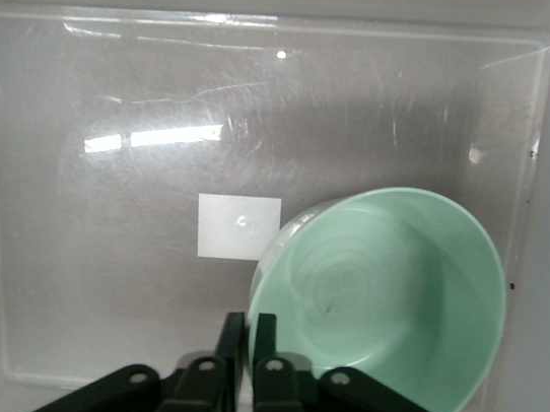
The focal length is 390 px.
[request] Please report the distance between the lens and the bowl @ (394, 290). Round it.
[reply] 21 cm
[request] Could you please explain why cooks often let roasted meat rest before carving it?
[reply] Resting helps the meat hold on to more of its juices when it is cut.
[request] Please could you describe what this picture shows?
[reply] A black gripper is at the rim of a round, pale green container, with a flat white rectangular piece nearby on a shiny, scratched grey surface.
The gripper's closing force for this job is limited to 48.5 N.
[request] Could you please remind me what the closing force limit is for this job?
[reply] It is 48.5 N.
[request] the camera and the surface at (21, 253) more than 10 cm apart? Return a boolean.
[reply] true
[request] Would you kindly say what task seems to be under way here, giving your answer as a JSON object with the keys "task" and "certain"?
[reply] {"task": "gripping or releasing a round container by its rim", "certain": false}
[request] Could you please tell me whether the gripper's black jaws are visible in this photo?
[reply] Yes, the black jaws can be seen at the bottom edge of the photo.
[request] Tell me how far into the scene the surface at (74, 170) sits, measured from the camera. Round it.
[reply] 21 cm
